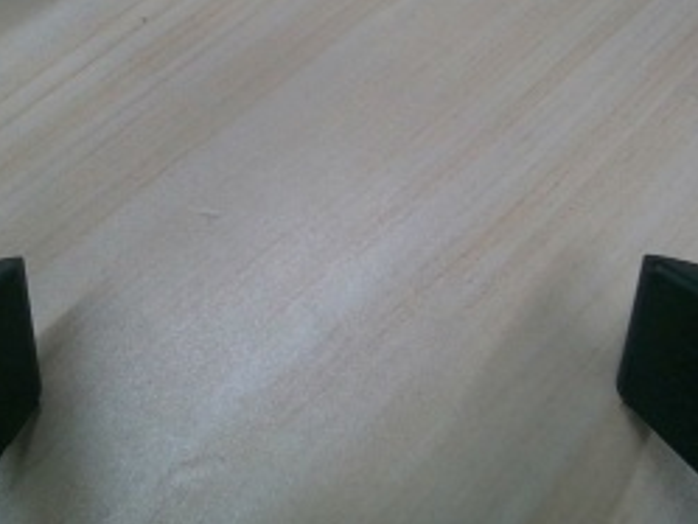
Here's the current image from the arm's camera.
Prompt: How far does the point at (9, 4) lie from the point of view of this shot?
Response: 161 millimetres

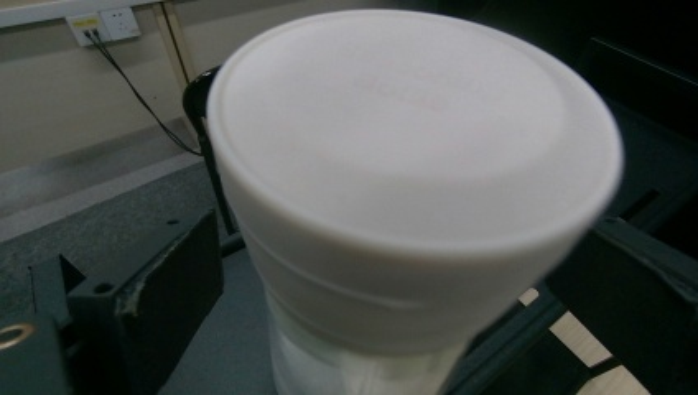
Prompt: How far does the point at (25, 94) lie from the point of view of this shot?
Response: 1090 millimetres

